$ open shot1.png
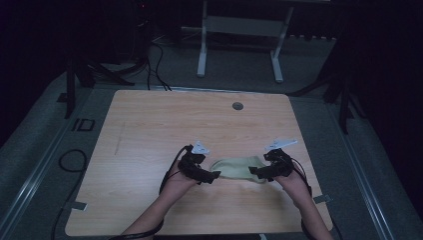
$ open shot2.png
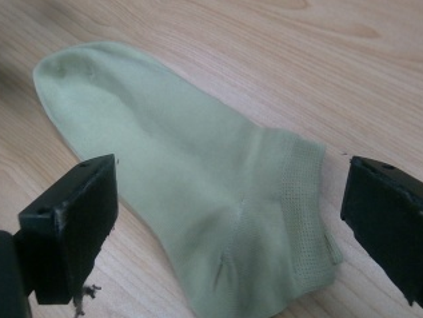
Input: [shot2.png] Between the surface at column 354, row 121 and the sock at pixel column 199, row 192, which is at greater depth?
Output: surface at column 354, row 121
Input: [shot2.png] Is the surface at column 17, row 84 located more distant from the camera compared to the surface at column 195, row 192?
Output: yes
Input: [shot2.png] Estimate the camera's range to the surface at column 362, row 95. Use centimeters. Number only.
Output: 17.4
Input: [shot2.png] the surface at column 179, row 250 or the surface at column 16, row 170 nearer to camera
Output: surface at column 179, row 250
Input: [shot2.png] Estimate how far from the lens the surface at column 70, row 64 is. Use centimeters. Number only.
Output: 18.1
